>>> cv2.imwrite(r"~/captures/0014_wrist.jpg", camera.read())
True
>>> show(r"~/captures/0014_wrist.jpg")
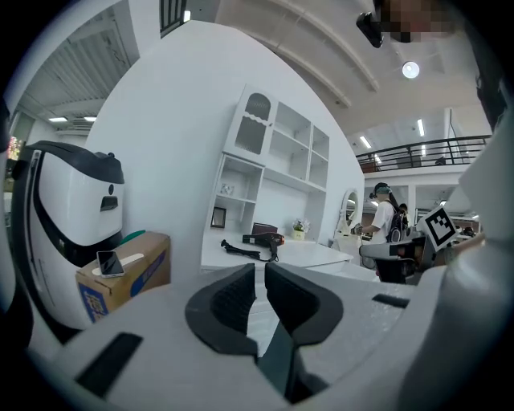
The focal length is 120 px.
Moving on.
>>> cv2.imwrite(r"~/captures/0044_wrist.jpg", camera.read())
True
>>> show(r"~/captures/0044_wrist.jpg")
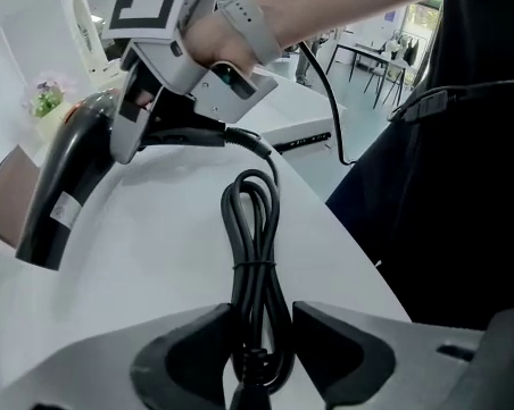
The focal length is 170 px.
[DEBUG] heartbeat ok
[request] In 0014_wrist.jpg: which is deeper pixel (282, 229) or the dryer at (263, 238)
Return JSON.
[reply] {"value": "pixel (282, 229)"}
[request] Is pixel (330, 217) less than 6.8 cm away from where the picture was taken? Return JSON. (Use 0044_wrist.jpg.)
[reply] {"value": false}
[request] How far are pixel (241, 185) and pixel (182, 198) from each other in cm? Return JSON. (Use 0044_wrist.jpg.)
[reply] {"value_cm": 7.6}
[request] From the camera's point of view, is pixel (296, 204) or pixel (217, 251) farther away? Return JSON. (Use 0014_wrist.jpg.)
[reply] {"value": "pixel (296, 204)"}
